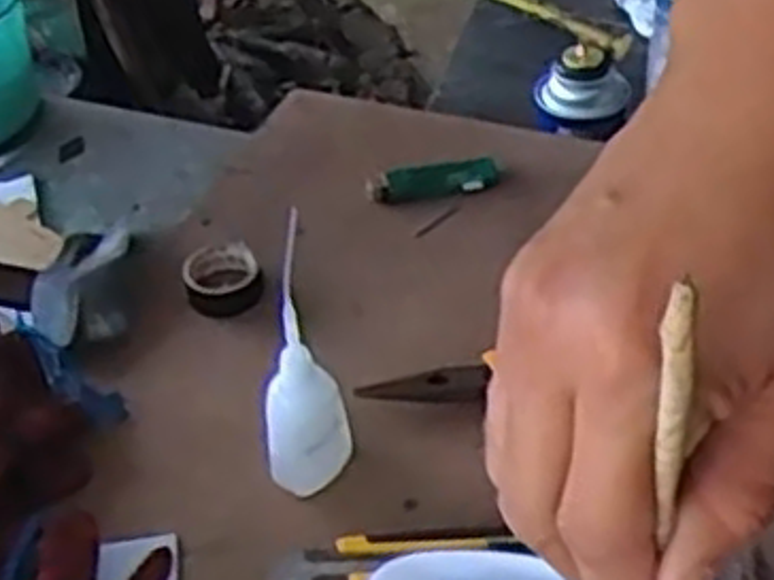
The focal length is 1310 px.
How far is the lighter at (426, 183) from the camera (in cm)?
81.7
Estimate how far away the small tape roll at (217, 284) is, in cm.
75.2
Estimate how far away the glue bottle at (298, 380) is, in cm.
60.9
